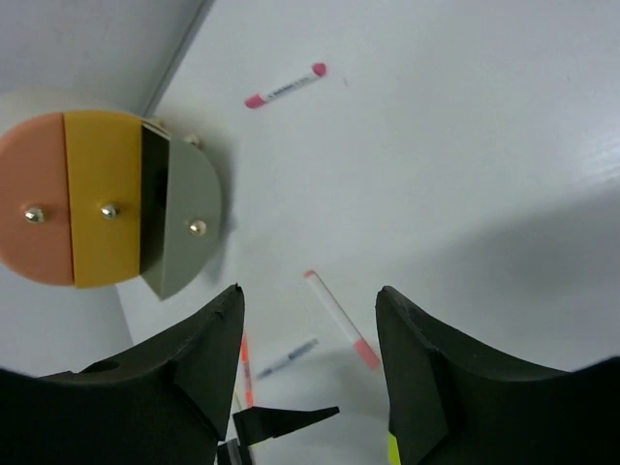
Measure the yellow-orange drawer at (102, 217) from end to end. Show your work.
Physical span ≈ 22.3 cm
Opposite edges: (102, 111), (102, 285)
Apparent span = 285 - 111 = 174 px
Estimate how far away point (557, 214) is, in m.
0.25
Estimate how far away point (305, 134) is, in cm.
39.7
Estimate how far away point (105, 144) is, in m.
0.44
